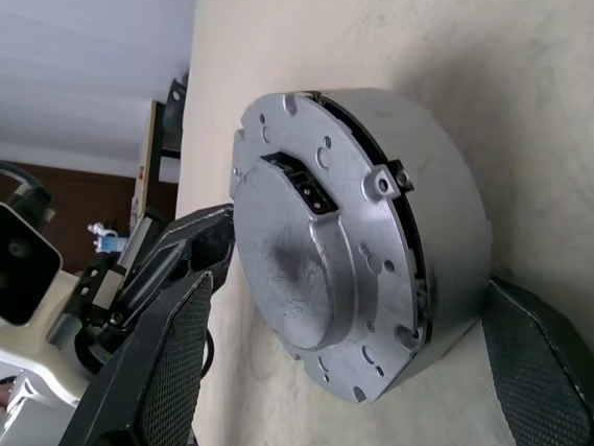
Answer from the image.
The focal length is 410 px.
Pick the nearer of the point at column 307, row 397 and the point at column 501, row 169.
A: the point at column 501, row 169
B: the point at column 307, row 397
A
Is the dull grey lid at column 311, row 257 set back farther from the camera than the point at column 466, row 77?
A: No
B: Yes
A
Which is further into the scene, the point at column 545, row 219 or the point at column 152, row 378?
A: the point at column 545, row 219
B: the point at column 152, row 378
A
